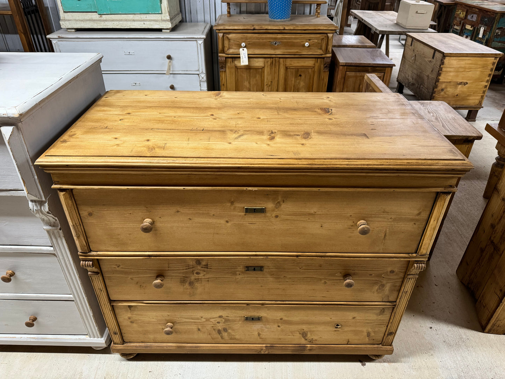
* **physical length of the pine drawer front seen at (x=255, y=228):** 0.94m
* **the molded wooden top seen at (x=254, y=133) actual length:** 1.11m
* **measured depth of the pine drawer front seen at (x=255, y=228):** 1.24m
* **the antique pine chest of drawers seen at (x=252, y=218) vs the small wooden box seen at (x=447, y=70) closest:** the antique pine chest of drawers
